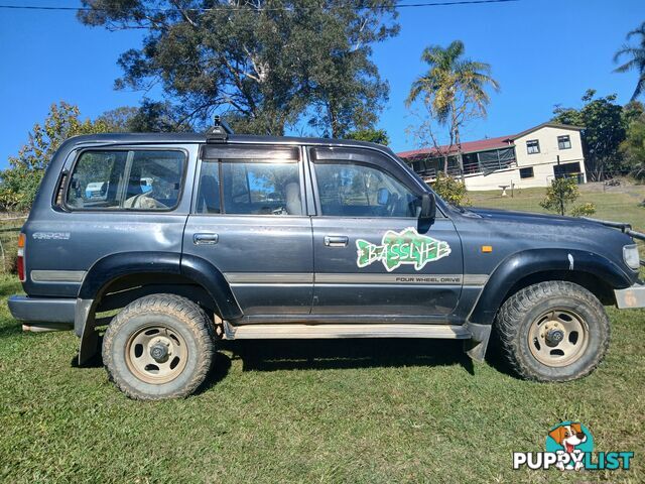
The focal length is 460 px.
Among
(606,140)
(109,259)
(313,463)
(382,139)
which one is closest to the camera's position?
(313,463)

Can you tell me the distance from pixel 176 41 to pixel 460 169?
2331 cm

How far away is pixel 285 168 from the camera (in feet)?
12.4

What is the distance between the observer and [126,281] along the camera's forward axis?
3.76 m

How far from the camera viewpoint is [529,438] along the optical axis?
9.91 ft

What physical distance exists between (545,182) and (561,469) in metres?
38.8

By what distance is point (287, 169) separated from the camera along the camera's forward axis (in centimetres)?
377

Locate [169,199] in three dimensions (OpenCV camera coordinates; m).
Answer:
(-1.24, -0.35, 3.71)

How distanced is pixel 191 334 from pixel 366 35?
21887 millimetres

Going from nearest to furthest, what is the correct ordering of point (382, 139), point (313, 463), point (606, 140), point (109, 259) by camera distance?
point (313, 463) → point (109, 259) → point (382, 139) → point (606, 140)

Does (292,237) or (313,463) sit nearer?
(313,463)

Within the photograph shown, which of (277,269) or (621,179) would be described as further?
(621,179)

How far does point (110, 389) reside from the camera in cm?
381

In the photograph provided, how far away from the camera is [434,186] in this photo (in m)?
14.9

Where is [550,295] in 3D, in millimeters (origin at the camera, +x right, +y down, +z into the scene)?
(1841, 435, 3688)

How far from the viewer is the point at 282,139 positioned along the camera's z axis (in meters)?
3.80

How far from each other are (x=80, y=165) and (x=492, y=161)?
136 ft

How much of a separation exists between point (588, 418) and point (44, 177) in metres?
4.47

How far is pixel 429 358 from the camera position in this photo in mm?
4355

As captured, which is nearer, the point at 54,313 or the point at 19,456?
the point at 19,456

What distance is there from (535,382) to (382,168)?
2.16 metres

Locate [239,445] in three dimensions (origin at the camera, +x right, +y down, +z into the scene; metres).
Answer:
(-0.54, 1.33, 3.00)

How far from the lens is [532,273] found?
376cm
